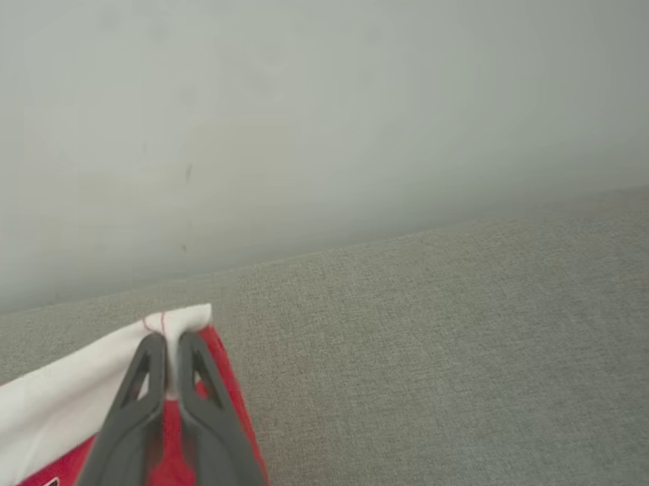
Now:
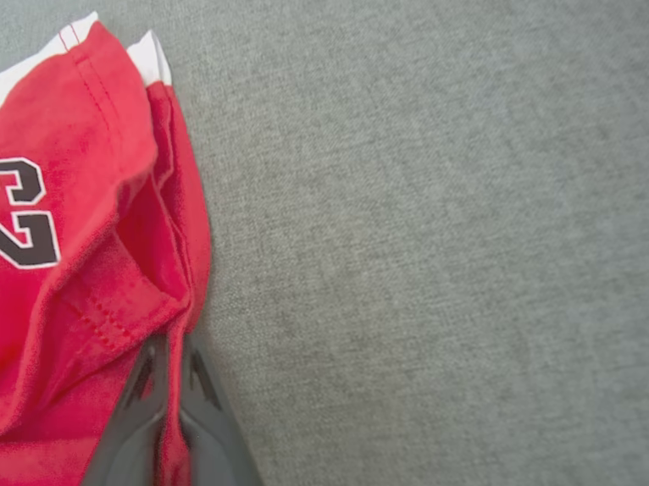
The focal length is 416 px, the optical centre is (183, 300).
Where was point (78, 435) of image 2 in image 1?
out of view
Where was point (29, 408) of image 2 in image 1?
out of view
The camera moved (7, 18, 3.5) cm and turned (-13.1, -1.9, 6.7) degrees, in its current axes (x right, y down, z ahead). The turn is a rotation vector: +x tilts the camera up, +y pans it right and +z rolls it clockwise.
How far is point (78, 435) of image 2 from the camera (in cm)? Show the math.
Same point in image 1: out of view, so can't triangulate
Estimated depth: about 9.8 cm
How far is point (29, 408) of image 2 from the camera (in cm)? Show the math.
Same point in image 1: out of view, so can't triangulate
Estimated depth: about 9.3 cm
